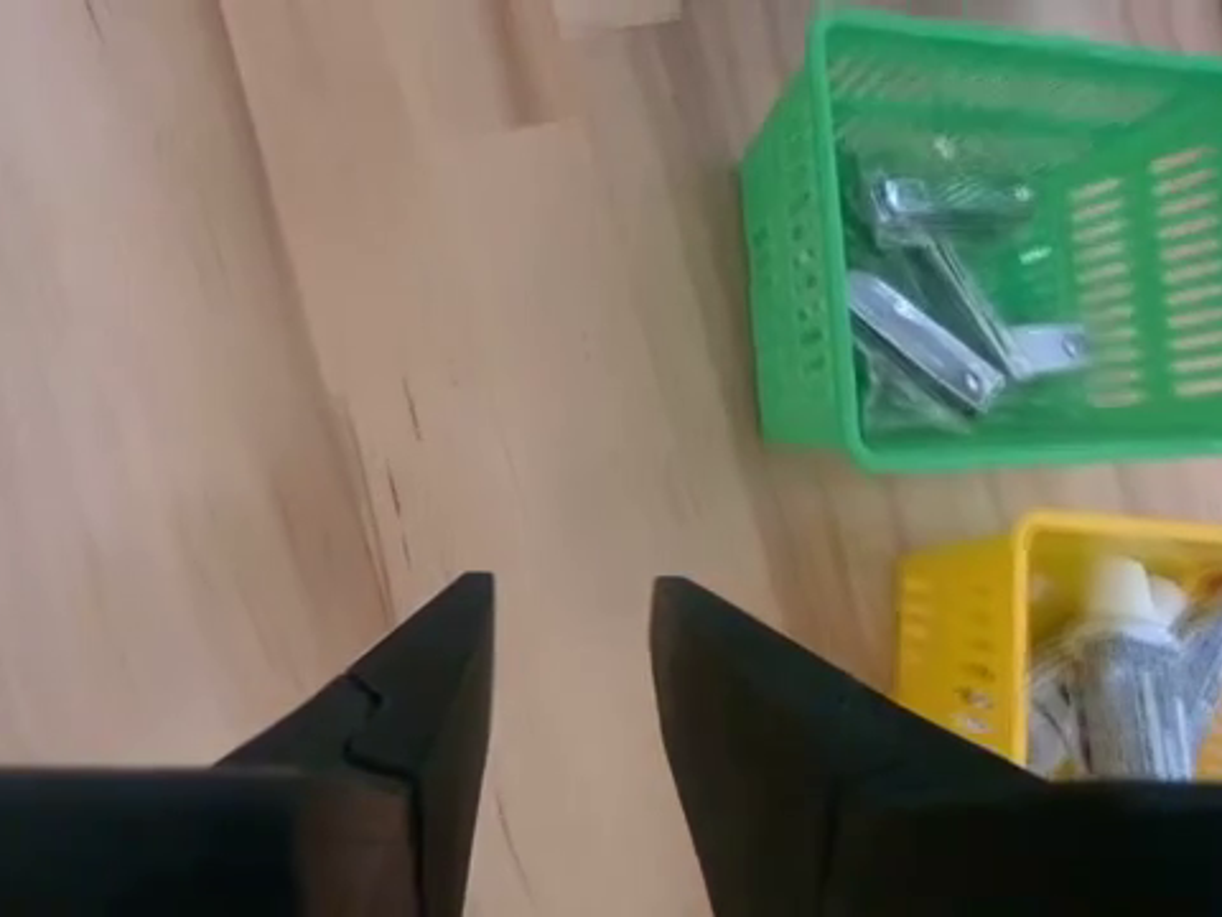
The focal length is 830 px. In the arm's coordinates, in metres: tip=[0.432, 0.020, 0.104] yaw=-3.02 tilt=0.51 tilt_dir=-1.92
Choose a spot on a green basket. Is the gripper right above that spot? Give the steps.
Green basket: pixel (1126, 126)
Where the gripper would land: (445, 570)
Gap right in the picture ≈ 0.209 m
Gap up in the picture ≈ 0.137 m
Picture right, in the arm's axes = (cos(yaw), sin(yaw)) = (cos(-3.02), sin(-3.02)) = (-0.993, -0.121)
Picture up, in the arm's axes = (-sin(yaw), cos(yaw)) = (0.121, -0.993)
Move = gap right * picture right + gap up * picture up = 0.209 * (-0.993, -0.121) + 0.137 * (0.121, -0.993) = (-0.191, -0.161) m
New position = tip + move = (0.432, 0.020) + (-0.191, -0.161) = (0.241, -0.141) m
Distance to move = sqrt((-0.191)^2 + (-0.161)^2) = 0.250 m
Lined up (within 0.02 m)? 0.250 >= 0.02, so no
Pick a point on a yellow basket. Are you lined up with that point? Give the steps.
Yellow basket: pixel (986, 589)
Where the gripper would land: (445, 570)
Gap right in the picture ≈ 0.134 m
Gap up in the picture ≈ -0.004 m
Picture right, in the arm's axes = (cos(yaw), sin(yaw)) = (cos(-3.02), sin(-3.02)) = (-0.993, -0.121)
Picture up, in the arm's axes = (-sin(yaw), cos(yaw)) = (0.121, -0.993)
Move = gap right * picture right + gap up * picture up = 0.134 * (-0.993, -0.121) + (-0.004) * (0.121, -0.993) = (-0.134, -0.012) m
New position = tip + move = (0.432, 0.020) + (-0.134, -0.012) = (0.298, 0.008) m
Distance to move = sqrt((-0.134)^2 + (-0.012)^2) = 0.135 m
Lined up (within 0.02 m)? 0.135 >= 0.02, so no
